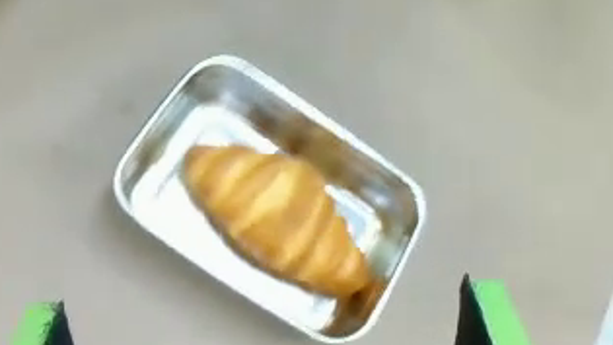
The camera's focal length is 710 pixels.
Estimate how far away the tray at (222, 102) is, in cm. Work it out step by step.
Real size ≈ 12.9 cm
Edges: (220, 282), (328, 119)
Size in the image = √((328 − 220)² + (282 − 119)²) = 196 px
Depth = focal length × real size ÷ size in the image = 710 × 12.9 ÷ 196 = 46.7 cm
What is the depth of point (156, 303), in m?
0.45
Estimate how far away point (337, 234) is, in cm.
45.9
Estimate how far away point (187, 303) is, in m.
0.45
